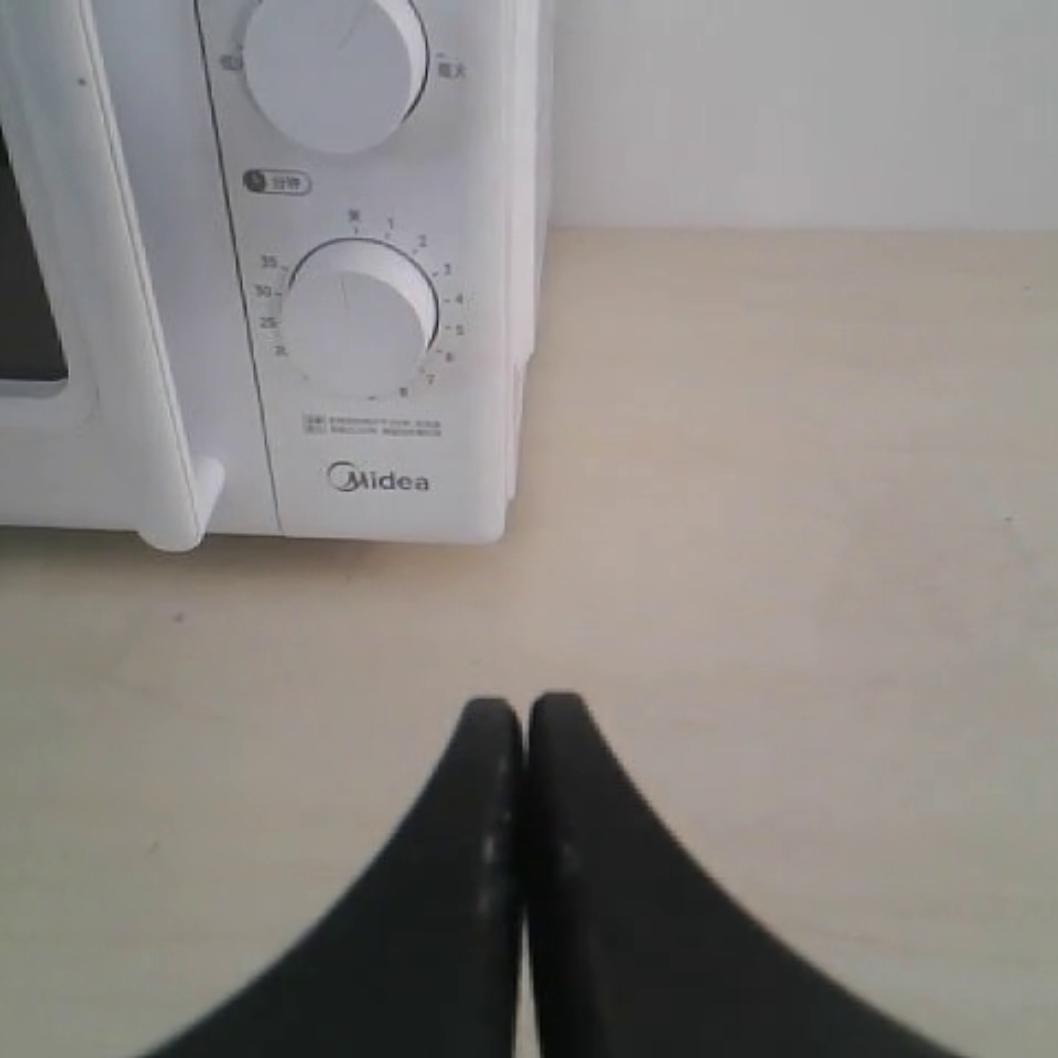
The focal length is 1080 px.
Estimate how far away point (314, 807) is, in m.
0.324
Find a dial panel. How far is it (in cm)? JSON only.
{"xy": [366, 263], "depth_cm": 32.0}
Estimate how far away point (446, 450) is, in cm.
37.2
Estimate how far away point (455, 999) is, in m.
0.064
